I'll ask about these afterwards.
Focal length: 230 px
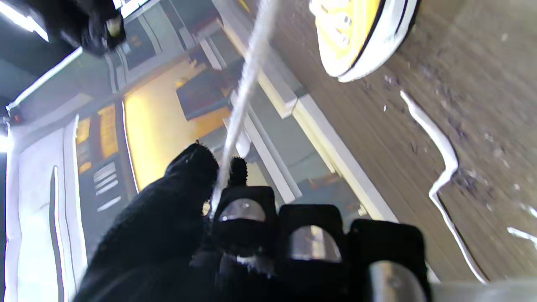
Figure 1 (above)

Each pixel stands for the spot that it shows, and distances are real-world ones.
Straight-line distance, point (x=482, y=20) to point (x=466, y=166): 4.5 inches.
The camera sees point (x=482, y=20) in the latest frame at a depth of 4.7 inches.
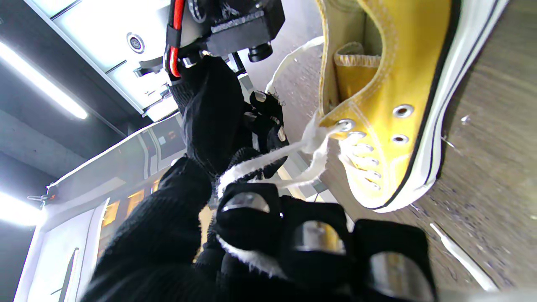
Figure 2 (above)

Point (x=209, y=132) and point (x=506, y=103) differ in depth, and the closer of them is point (x=506, y=103).
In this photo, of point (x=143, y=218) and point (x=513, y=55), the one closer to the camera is point (x=143, y=218).
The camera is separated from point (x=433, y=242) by 9.4 inches.
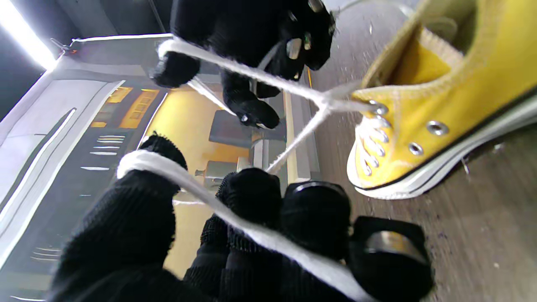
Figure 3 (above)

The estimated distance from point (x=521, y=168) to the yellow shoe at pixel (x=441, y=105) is 2.1 inches.
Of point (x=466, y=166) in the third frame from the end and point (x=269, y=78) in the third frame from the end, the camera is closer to point (x=466, y=166) in the third frame from the end.
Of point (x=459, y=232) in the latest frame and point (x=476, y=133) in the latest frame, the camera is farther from point (x=459, y=232) in the latest frame.
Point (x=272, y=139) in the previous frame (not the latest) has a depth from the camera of 8.0 inches.
